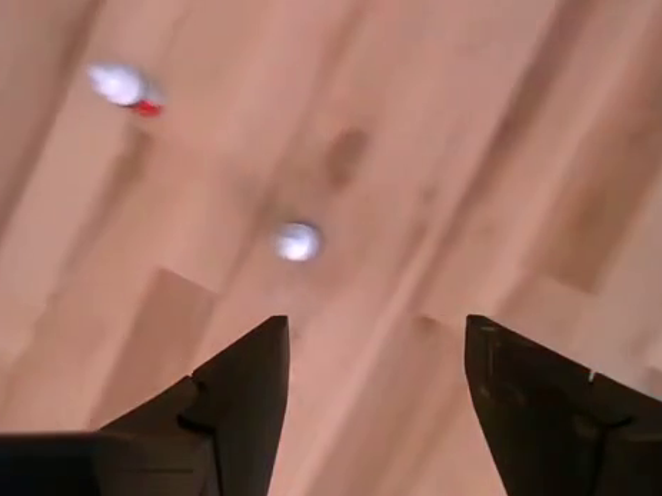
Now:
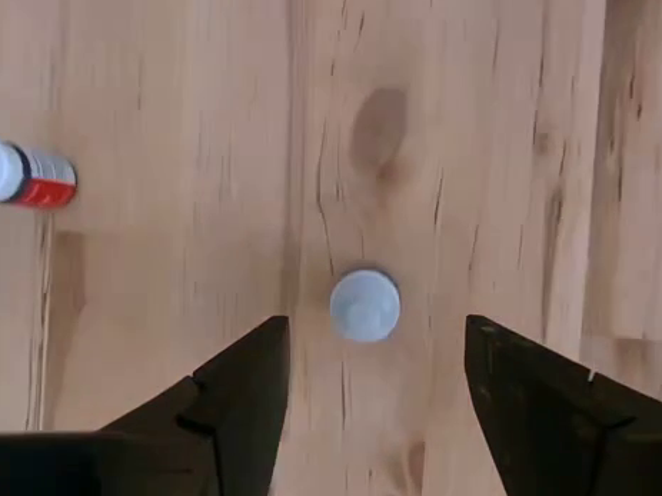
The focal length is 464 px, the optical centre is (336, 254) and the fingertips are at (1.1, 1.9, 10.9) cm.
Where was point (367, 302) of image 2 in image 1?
[298, 239]
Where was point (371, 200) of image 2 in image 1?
[323, 189]
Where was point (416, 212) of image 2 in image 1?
[346, 205]
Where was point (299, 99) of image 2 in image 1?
[307, 114]
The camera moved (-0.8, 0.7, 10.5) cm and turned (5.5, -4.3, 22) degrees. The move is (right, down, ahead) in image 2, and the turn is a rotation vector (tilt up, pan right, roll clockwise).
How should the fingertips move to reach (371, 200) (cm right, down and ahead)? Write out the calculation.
Same point in image 1: (323, 189)
Lens distortion: small
Corrected for the turn = (323, 189) rotated by (-5.5, 4.3, -22) degrees = (342, 236)
Parallax in y = 236 - 200 = 36 px
Pixels from centre = 236 - 254 = -18 px
Depth = (focal length × move down - pixels from centre × move ahead) / parallax = (464 × 0.7 - (-18) × 10.5) / 36 = (324.8 - (-189)) / 36 = 513.8 / 36 = 14.3 cm
Right of the camera = (x - centre x) × depth / focal length = (371 - 336) × 14.3 / 464 = 1.1 cm
Down from the camera = (y - centre y) × depth / focal length = (200 - 254) × 14.3 / 464 = -1.7 cm
Offset = (right, down, depth) - fingertips = (1.1, -1.7, 14.3) - (1.1, 1.9, 10.9) = (0.0, -3.6, 3.4) cm
Would the fingertips close on that exact spot? no
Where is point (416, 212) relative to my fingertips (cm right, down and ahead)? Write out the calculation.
Same point in image 1: (346, 205)
Lens distortion: small
Corrected for the turn = (346, 205) rotated by (-5.5, 4.3, -22) degrees = (369, 242)
Parallax in x = 369 - 416 = -47 px
Pixels from centre = 369 - 336 = 33 px
Depth = (focal length × move right - pixels from centre × move ahead) / parallax = (464 × (-0.8) - 33 × 10.5) / (-47) = (-371.2 - 346.5) / (-47) = -717.7 / (-47) = 15.3 cm
Right of the camera = (x - centre x) × depth / focal length = (416 - 336) × 15.3 / 464 = 2.6 cm
Down from the camera = (y - centre y) × depth / focal length = (212 - 254) × 15.3 / 464 = -1.4 cm
Offset = (right, down, depth) - fingertips = (2.6, -1.4, 15.3) - (1.1, 1.9, 10.9) = (1.5, -3.3, 4.4) cm
Would the fingertips close on that exact spot? no
